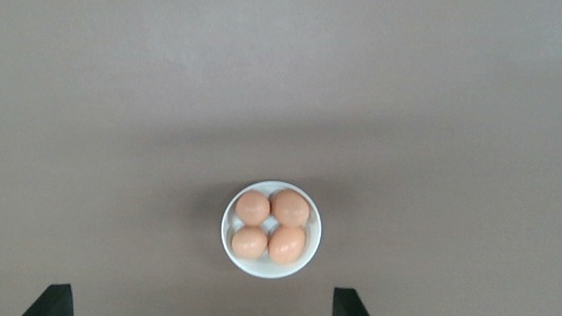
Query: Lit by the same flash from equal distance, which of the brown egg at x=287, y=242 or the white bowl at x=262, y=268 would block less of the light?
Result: the brown egg
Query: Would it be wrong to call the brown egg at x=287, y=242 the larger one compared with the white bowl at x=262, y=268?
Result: yes
